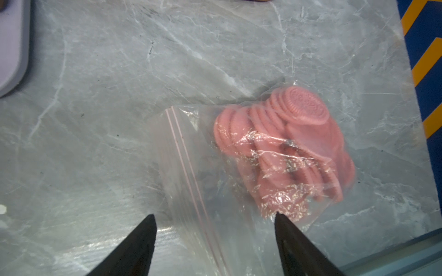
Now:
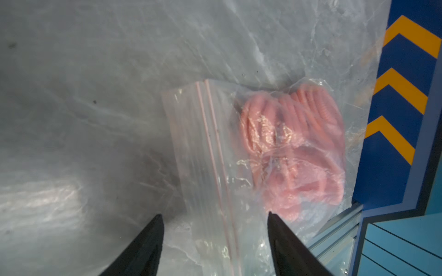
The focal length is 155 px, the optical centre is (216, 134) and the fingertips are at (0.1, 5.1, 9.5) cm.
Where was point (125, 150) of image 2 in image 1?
[136, 163]
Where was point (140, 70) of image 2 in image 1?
[141, 112]
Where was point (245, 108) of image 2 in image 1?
[215, 120]
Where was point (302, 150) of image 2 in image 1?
[269, 144]
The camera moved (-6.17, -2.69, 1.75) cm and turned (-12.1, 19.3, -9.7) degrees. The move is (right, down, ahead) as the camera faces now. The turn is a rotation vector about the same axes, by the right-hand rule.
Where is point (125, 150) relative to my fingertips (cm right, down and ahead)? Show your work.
In image 1: (136, 163)
Lens distortion: small
Without the rotation = (136, 163) rotated by (12.1, -19.3, 9.7) degrees = (51, 110)
Disparity in x = 51 − 125 = -74 px
Pixels from centre = 51 − 216 = -165 px
Depth = (focal length × move right − pixels from centre × move ahead) / disparity = (155 × (-6.17) − (-165) × 1.75) / (-74) = (-956.35 − (-288.75)) / (-74) = -667.6 / (-74) = 9.0 cm
Right of the camera = (x − centre x) × depth / focal length = (125 − 216) × 9.0 / 155 = -5.3 cm
Down from the camera = (y − centre y) × depth / focal length = (150 − 134) × 9.0 / 155 = 0.9 cm
From the fingertips = (right, down, depth) − fingertips = (-5.3, 0.9, 9.0) − (0.1, 5.1, 9.5) = (-5.4, -4.2, -0.5) cm
Between the fingers? no
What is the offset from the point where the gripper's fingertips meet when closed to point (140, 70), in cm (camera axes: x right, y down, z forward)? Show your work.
In image 1: (141, 112)
Lens distortion: small
Without the rotation = (141, 112) rotated by (12.1, -19.3, 9.7) degrees = (61, 42)
Disparity in x = 61 − 140 = -79 px
Pixels from centre = 61 − 216 = -155 px
Depth = (focal length × move right − pixels from centre × move ahead) / disparity = (155 × (-6.17) − (-155) × 1.75) / (-79) = (-956.35 − (-271.25)) / (-79) = -685.1 / (-79) = 8.7 cm
Right of the camera ≈ -4.2 cm
Down from the camera ≈ -3.3 cm
From the fingertips = (right, down, depth) − fingertips = (-4.2, -3.3, 8.7) − (0.1, 5.1, 9.5) = (-4.3, -8.4, -0.8) cm
Between the fingers? no
